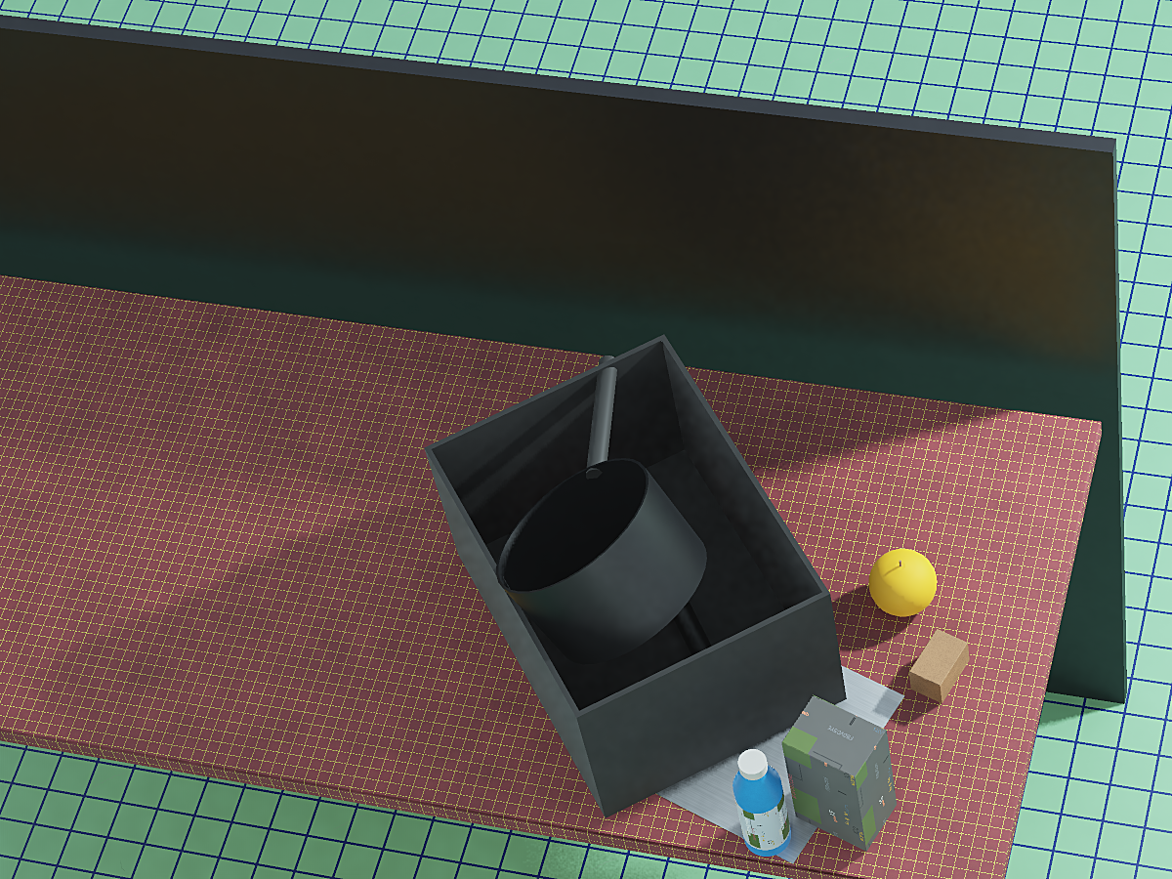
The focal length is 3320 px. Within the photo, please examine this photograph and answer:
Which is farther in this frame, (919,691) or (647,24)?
(647,24)

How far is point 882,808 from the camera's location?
3557mm

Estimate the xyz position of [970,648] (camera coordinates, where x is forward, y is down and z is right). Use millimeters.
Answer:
(3697, 233, 429)

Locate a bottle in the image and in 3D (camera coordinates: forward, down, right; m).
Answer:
(761, 805), at (3.491, 0.385, 0.185)

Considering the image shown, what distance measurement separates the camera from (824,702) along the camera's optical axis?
11.461 ft

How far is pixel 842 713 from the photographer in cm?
348.3

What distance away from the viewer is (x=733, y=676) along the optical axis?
139.36 inches

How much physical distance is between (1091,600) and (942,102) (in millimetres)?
1118

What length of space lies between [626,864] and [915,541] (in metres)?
0.86

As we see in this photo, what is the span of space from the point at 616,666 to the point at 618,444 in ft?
0.88

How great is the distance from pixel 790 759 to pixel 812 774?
2.8 centimetres

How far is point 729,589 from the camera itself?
3.78 meters

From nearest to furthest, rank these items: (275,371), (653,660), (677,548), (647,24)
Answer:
(677,548)
(653,660)
(275,371)
(647,24)

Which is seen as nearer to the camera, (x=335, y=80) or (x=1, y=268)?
(x=335, y=80)

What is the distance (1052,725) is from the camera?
4470 mm

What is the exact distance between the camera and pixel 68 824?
460.1 centimetres

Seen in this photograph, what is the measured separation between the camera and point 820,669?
3.61 meters

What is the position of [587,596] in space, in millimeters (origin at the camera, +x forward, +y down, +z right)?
(3477, 164, 2)

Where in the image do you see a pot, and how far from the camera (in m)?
[619, 577], 3.474 m
